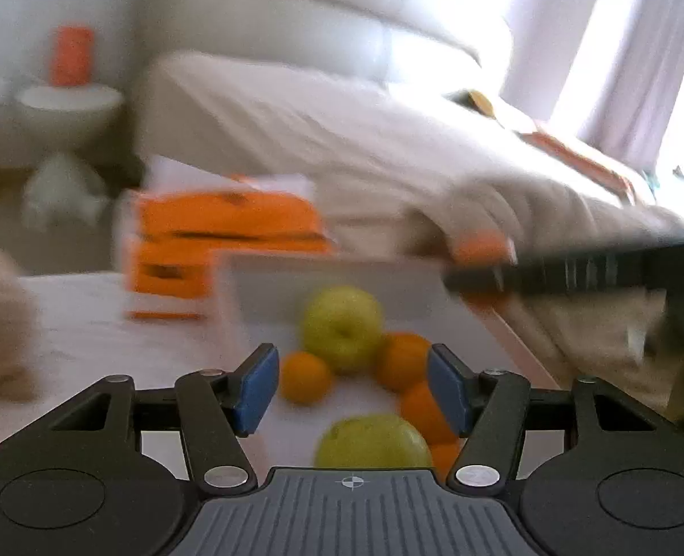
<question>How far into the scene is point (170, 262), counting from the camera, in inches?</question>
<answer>That's 10.3 inches.</answer>
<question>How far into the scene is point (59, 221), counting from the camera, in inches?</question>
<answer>That's 43.3 inches.</answer>
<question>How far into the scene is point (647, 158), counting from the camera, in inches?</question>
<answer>That's 85.7 inches.</answer>
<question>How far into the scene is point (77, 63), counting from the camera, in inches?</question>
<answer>That's 40.7 inches.</answer>
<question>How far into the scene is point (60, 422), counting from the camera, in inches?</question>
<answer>That's 2.7 inches.</answer>
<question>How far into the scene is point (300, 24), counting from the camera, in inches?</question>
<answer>That's 50.2 inches.</answer>
